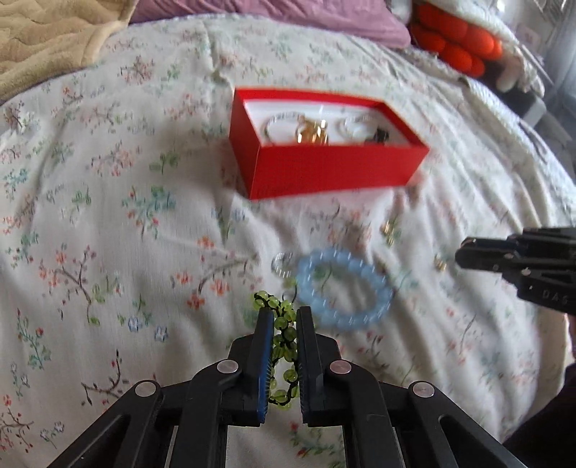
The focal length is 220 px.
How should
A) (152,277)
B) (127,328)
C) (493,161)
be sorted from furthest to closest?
(493,161) → (152,277) → (127,328)

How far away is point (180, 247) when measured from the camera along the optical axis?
0.557 feet

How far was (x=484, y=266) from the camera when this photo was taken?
0.162m

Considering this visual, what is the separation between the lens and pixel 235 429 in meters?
0.117

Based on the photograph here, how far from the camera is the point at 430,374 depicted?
15.5cm

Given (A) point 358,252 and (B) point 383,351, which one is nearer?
(B) point 383,351

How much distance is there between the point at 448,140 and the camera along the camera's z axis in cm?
36.1

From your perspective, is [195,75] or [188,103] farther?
[195,75]

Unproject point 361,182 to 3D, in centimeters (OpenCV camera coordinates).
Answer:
(7.0, -5.6, 23.7)

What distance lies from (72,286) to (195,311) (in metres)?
0.095

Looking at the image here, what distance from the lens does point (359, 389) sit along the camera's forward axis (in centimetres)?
6.2

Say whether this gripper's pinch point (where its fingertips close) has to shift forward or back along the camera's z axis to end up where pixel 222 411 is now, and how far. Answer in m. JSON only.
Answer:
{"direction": "back", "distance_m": 0.072}

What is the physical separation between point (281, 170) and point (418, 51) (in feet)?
2.682

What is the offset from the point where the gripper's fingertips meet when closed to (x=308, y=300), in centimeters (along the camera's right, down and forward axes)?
(1.4, 0.6, 4.5)

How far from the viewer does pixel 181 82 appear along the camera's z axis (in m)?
0.286

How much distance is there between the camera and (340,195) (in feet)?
0.767

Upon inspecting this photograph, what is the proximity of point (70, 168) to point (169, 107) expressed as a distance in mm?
128

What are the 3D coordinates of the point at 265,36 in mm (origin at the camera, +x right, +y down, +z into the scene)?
(-39, -354, 351)

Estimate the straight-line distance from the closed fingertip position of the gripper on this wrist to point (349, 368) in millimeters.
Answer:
62

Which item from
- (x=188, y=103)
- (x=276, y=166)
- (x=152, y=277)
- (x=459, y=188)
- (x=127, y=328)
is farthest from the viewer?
(x=459, y=188)

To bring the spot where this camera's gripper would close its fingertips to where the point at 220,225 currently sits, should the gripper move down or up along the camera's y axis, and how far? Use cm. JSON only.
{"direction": "up", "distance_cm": 4.6}

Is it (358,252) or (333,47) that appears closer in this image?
(358,252)

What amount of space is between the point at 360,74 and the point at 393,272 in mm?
381

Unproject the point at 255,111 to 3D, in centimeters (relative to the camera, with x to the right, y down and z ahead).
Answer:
(-3.0, -11.9, 22.0)

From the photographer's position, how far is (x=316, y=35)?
1.331ft

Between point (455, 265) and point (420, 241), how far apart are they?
48mm

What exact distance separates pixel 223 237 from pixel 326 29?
0.672 metres
